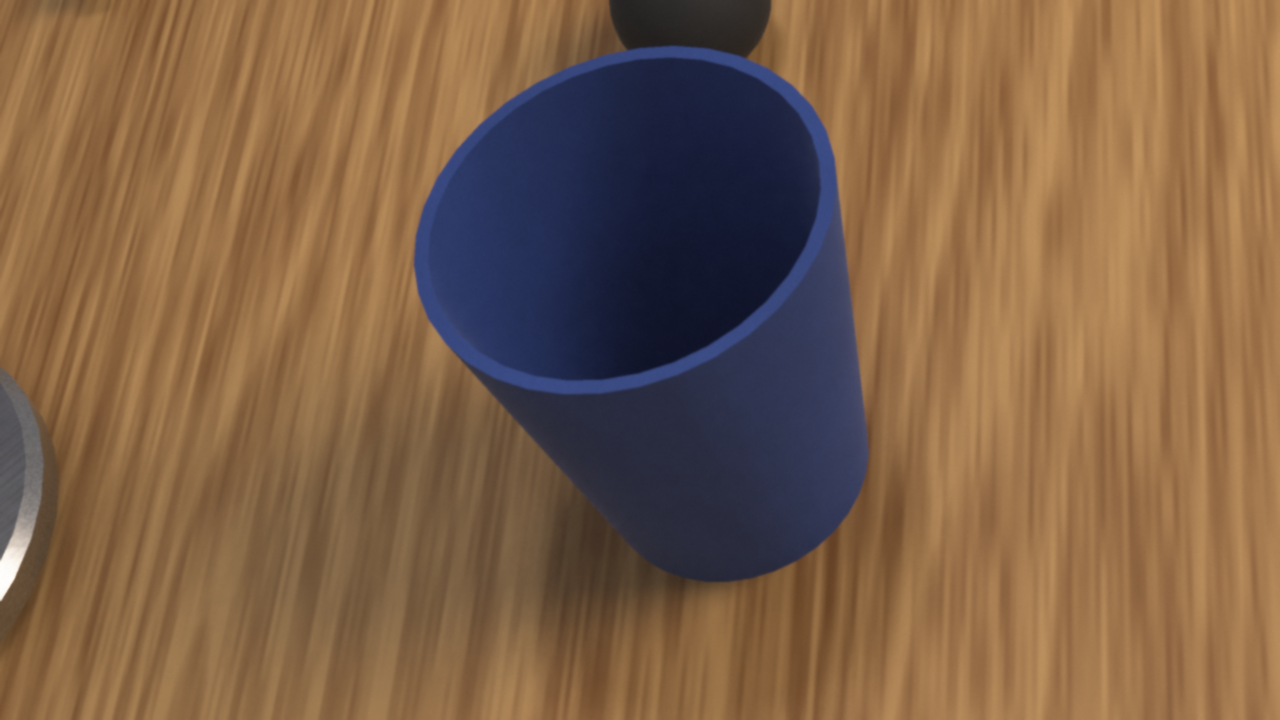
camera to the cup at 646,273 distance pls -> 53.5 centimetres
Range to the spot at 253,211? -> 63.1 centimetres
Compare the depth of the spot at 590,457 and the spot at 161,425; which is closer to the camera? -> the spot at 590,457
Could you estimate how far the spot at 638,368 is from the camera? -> 54.9 centimetres
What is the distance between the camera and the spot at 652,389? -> 44.9 centimetres
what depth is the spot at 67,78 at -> 68.1 centimetres
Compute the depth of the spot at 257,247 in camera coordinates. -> 62.3 centimetres
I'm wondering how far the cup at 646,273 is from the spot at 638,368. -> 2.5 centimetres
